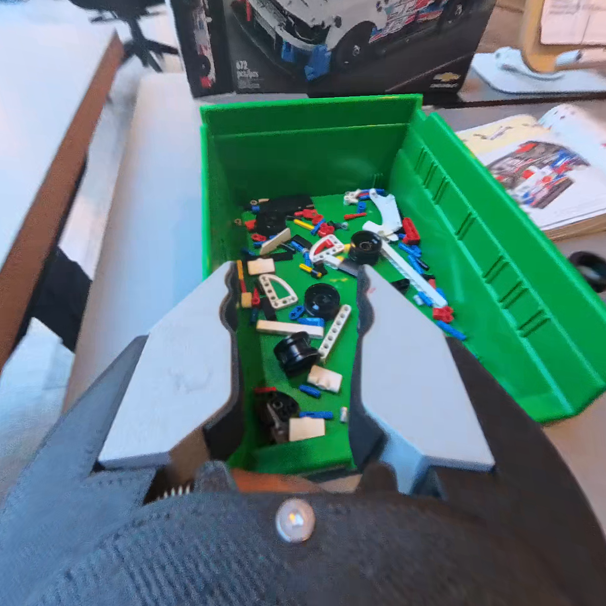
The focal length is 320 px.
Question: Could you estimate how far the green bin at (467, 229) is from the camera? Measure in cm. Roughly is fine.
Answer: 26 cm.

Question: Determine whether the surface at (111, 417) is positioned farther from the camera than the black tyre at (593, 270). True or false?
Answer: False.

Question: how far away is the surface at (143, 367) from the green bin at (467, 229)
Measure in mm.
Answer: 261 mm.

